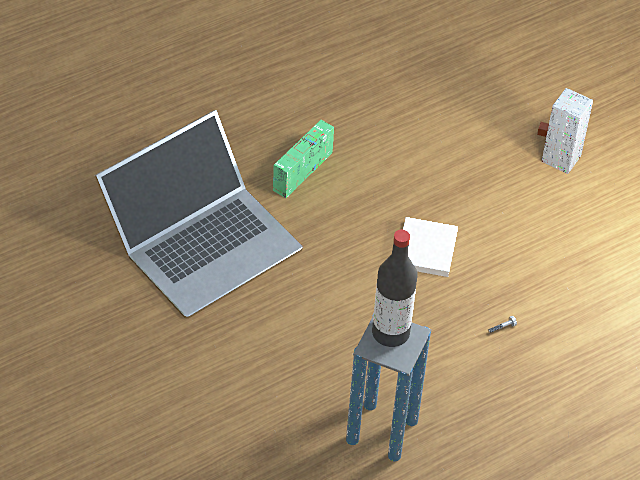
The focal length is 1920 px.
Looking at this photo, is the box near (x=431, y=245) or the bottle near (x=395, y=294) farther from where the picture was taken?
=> box
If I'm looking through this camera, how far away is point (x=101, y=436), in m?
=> 4.0
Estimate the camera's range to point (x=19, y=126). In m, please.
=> 4.5
